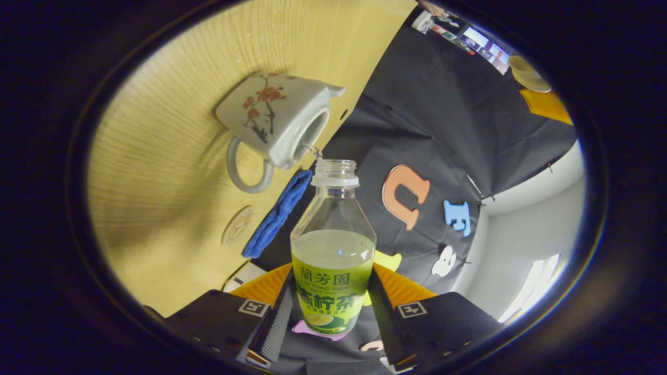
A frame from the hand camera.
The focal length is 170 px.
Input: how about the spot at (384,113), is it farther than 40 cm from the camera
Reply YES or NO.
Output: YES
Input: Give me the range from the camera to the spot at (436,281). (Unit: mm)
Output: 805 mm.
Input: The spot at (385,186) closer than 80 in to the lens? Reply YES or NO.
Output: YES
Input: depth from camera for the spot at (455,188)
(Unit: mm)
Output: Close to 1018 mm.
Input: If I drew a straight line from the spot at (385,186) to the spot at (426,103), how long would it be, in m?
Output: Approximately 0.602 m.
